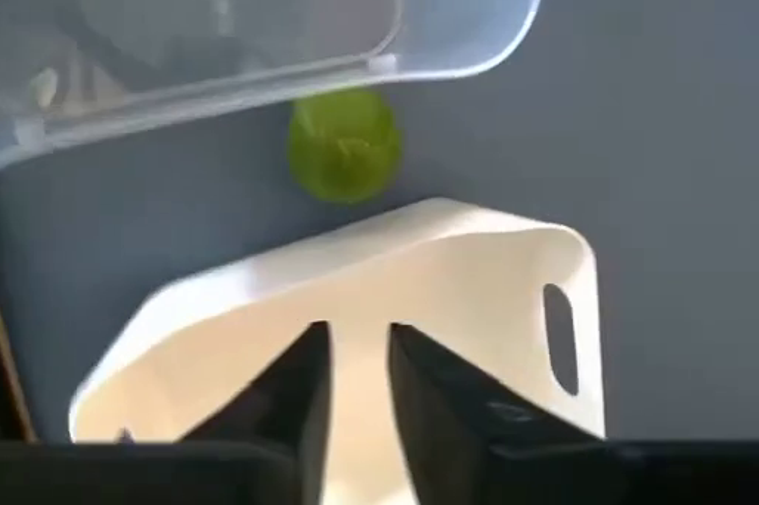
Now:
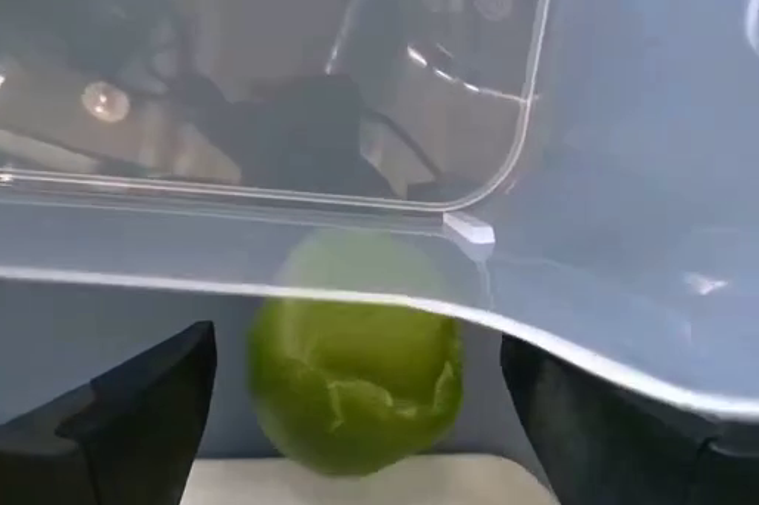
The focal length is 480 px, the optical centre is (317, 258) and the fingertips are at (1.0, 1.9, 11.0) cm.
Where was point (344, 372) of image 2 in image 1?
[343, 135]
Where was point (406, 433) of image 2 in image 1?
[381, 162]
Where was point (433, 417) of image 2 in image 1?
[389, 147]
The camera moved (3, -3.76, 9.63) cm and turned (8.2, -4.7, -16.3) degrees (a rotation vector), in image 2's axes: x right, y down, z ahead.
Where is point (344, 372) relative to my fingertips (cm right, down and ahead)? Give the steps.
In image 1: (343, 135)
Lens distortion: small
Corrected for the turn = (343, 135) rotated by (-8.2, 4.7, 16.3) degrees = (405, 222)
Parallax in y = 222 - 372 = -150 px
Pixels from centre = 222 - 258 = -36 px
Depth = (focal length · move down - pixels from centre · move ahead) / parallax = (480 · (-3.76) - (-36) · 9.63) / (-150) = (-1804.8 - (-346.68)) / (-150) = -1458.12 / (-150) = 9.7 cm
Right of the camera = (x - centre x) · depth / focal length = (344 - 317) · 9.7 / 480 = 0.5 cm
Down from the camera = (y - centre y) · depth / focal length = (372 - 258) · 9.7 / 480 = 2.3 cm
From the fingertips = (right, down, depth) - fingertips = (0.5, 2.3, 9.7) - (1.0, 1.9, 11.0) = (-0.5, 0.4, -1.3) cm
If I closed now, would that point be between the fingertips? yes
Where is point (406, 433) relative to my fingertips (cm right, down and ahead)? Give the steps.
In image 1: (381, 162)
Lens distortion: small
Corrected for the turn = (381, 162) rotated by (-8.2, 4.7, 16.3) degrees = (435, 257)
Parallax in y = 257 - 433 = -176 px
Pixels from centre = 257 - 258 = -1 px
Depth = (focal length · move down - pixels from centre · move ahead) / parallax = (480 · (-3.76) - (-1) · 9.63) / (-176) = (-1804.8 - (-9.63)) / (-176) = -1795.17 / (-176) = 10.2 cm
Right of the camera = (x - centre x) · depth / focal length = (406 - 317) · 10.2 / 480 = 1.9 cm
Down from the camera = (y - centre y) · depth / focal length = (433 - 258) · 10.2 / 480 = 3.7 cm
From the fingertips = (right, down, depth) - fingertips = (1.9, 3.7, 10.2) - (1.0, 1.9, 11.0) = (0.9, 1.8, -0.8) cm
If I closed now, would that point be between the fingertips? maybe
